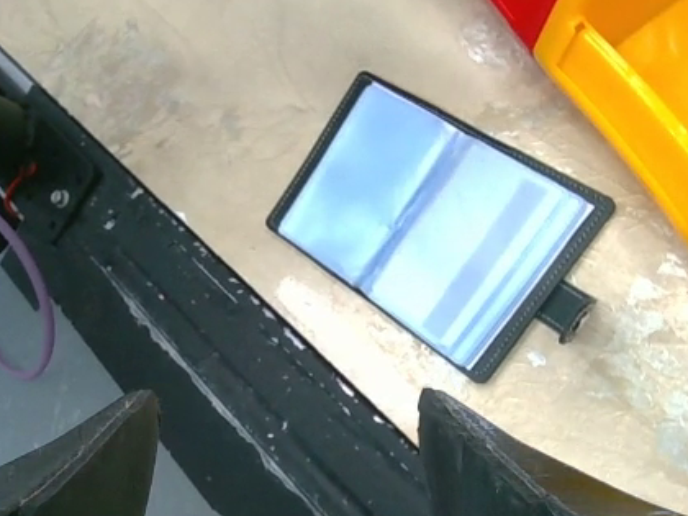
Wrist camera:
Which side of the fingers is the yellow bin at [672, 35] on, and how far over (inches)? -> 6.6 inches right
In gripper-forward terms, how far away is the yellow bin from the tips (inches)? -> approximately 7.7 inches
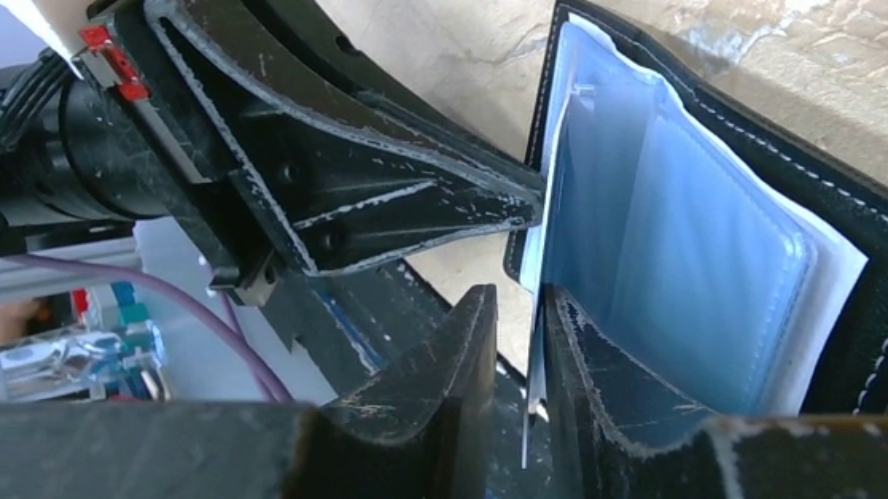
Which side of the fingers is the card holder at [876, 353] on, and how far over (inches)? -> 2.9 inches right
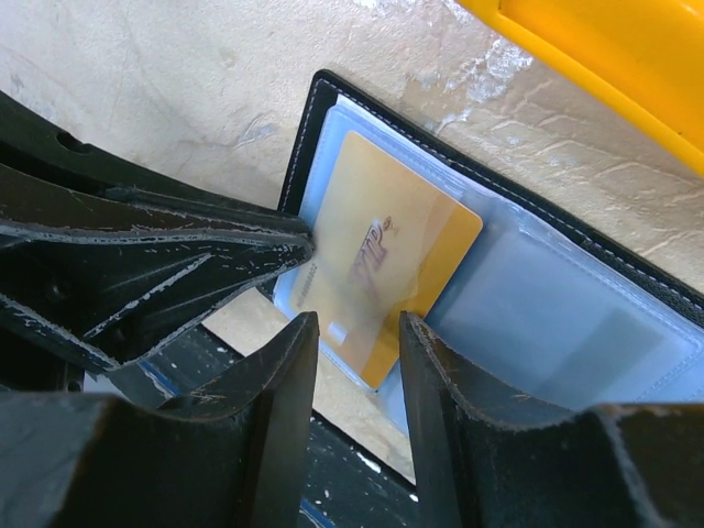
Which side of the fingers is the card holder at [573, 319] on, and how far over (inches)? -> 2.5 inches right
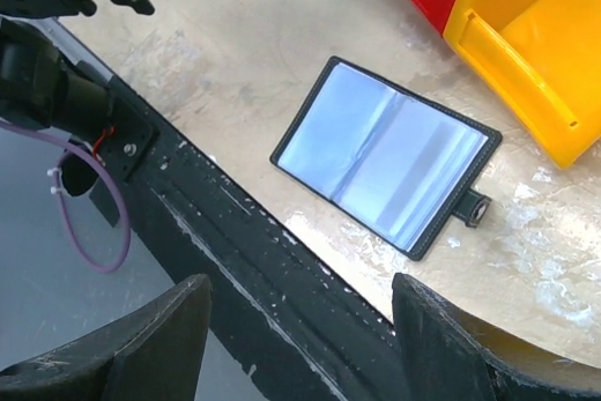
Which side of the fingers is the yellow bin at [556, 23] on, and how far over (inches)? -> 6.5 inches right
